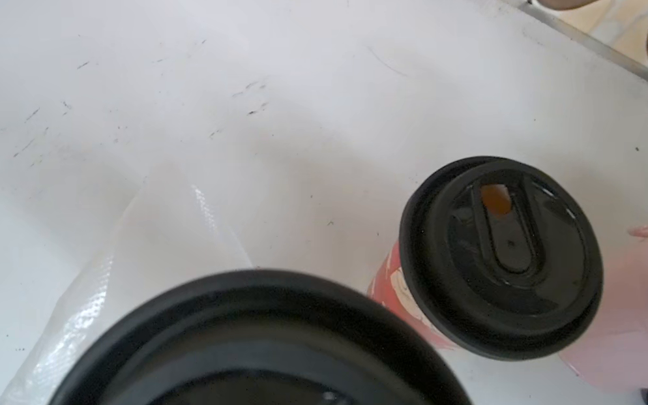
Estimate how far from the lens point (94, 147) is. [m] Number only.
0.384
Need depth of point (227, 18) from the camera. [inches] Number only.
17.9
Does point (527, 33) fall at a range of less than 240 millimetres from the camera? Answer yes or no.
no
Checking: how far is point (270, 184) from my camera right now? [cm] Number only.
39.5
